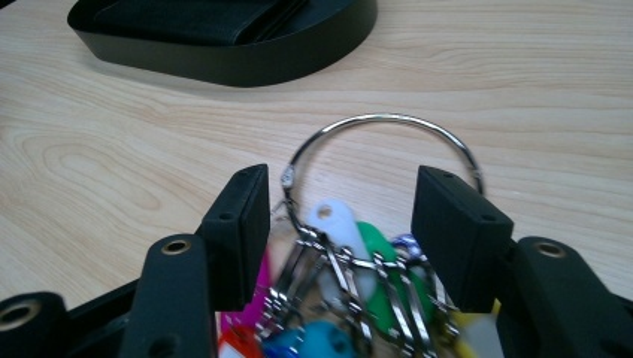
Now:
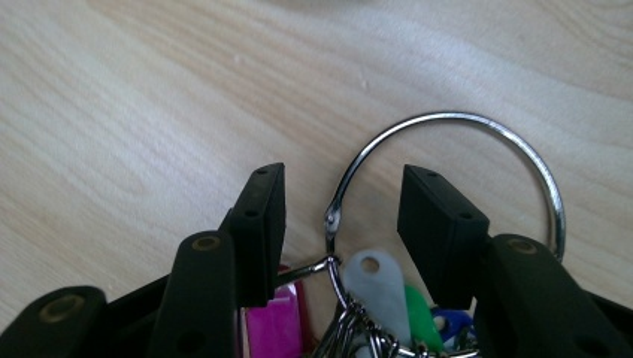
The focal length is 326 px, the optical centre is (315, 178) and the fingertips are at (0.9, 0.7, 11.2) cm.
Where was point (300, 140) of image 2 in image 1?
[270, 155]
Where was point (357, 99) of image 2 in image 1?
[307, 128]
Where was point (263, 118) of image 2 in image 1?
[246, 150]
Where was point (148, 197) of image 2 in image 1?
[161, 210]
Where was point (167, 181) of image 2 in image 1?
[178, 197]
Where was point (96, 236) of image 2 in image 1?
[114, 244]
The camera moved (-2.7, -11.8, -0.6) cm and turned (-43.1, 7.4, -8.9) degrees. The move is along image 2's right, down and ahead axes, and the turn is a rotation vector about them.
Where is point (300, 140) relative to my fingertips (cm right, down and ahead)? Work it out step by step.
Same point in image 1: (270, 155)
Lens distortion: small
With the camera's turn undone = (270, 155) rotated by (43.1, -7.4, 8.9) degrees = (223, -198)
Disparity in y = -198 - 140 = -338 px
Pixels from centre = -198 - 178 = -376 px
Depth = (focal length * move down - pixels from centre * move ahead) / disparity = (326 * (-11.8) - (-376) * (-0.6)) / (-338) = (-3846.8 - 225.6) / (-338) = -4072.4 / (-338) = 12.0 cm
Right of the camera = (x - centre x) * depth / focal length = (300 - 315) * 12.0 / 326 = -0.6 cm
Down from the camera = (y - centre y) * depth / focal length = (140 - 178) * 12.0 / 326 = -1.4 cm
Offset = (right, down, depth) - fingertips = (-0.6, -1.4, 12.0) - (0.9, 0.7, 11.2) = (-1.5, -2.1, 0.8) cm
Between the fingers? maybe
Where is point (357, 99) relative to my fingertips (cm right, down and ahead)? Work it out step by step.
Same point in image 1: (307, 128)
Lens distortion: small
With the camera's turn undone = (307, 128) rotated by (43.1, -7.4, 8.9) degrees = (285, -245)
Disparity in y = -245 - 99 = -344 px
Pixels from centre = -245 - 178 = -423 px
Depth = (focal length * move down - pixels from centre * move ahead) / disparity = (326 * (-11.8) - (-423) * (-0.6)) / (-344) = (-3846.8 - 253.8) / (-344) = -4100.6 / (-344) = 11.9 cm
Right of the camera = (x - centre x) * depth / focal length = (357 - 315) * 11.9 / 326 = 1.5 cm
Down from the camera = (y - centre y) * depth / focal length = (99 - 178) * 11.9 / 326 = -2.9 cm
Offset = (right, down, depth) - fingertips = (1.5, -2.9, 11.9) - (0.9, 0.7, 11.2) = (0.6, -3.6, 0.7) cm
Between the fingers? no
